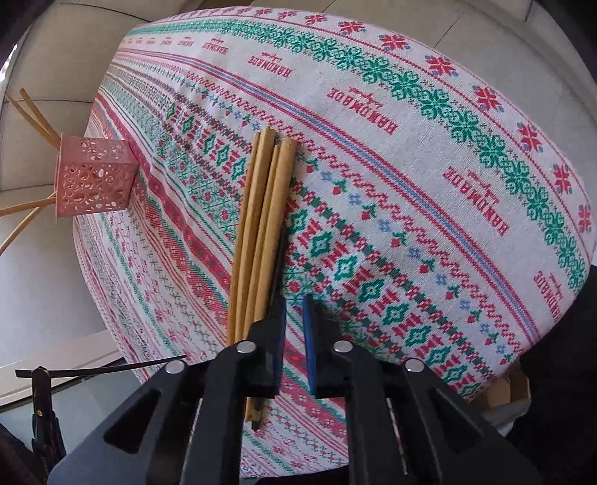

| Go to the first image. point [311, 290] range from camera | 12.4 cm |
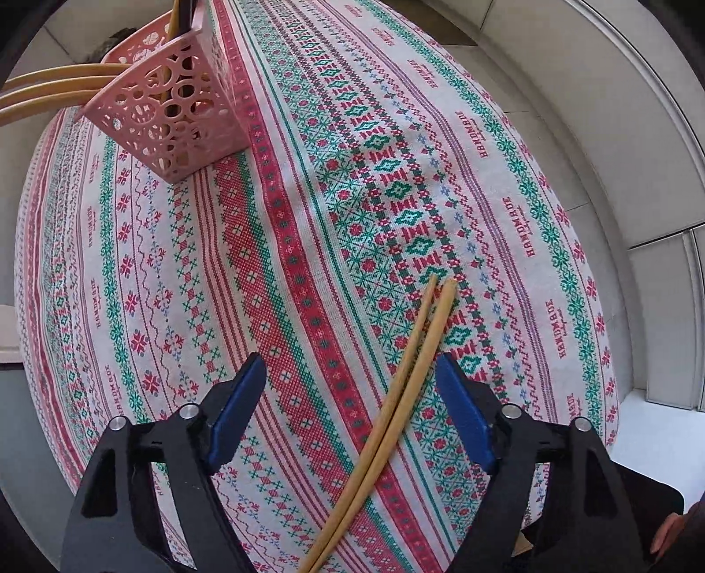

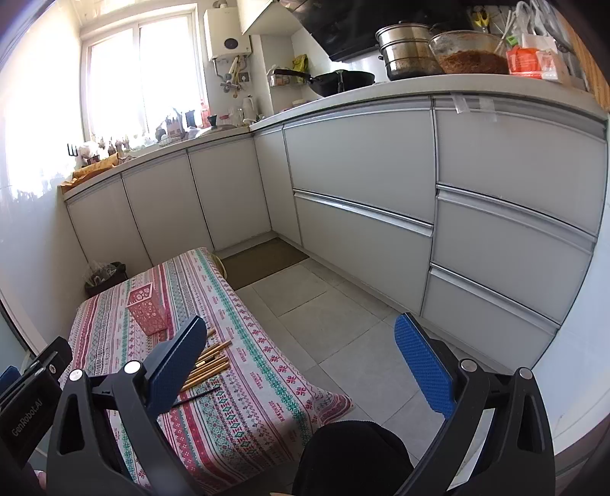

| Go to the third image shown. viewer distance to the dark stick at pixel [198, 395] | 32.2 cm |
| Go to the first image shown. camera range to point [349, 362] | 6.7 cm |
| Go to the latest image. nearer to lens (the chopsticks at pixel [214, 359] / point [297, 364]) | the chopsticks at pixel [214, 359] |
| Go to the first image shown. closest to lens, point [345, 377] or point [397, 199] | point [345, 377] |
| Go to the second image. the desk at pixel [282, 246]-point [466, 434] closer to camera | point [466, 434] |
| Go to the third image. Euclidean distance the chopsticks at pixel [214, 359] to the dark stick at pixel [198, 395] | 8.3 cm |
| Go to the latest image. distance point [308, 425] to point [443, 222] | 53.1 cm |
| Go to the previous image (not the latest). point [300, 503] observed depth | 12.5 cm |
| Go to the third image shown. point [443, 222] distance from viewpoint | 50.8 cm |
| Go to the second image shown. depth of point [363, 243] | 14.5 cm |
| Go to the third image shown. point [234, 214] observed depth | 138.3 cm |
